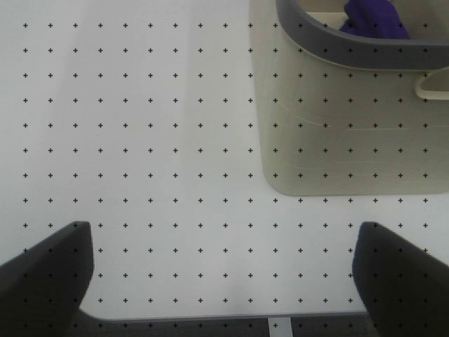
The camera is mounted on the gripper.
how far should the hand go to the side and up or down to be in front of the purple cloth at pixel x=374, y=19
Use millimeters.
right: 185 millimetres, up: 74 millimetres
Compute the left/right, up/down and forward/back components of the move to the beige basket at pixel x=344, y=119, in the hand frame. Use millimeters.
right: 84 millimetres, up: 10 millimetres, forward: 131 millimetres
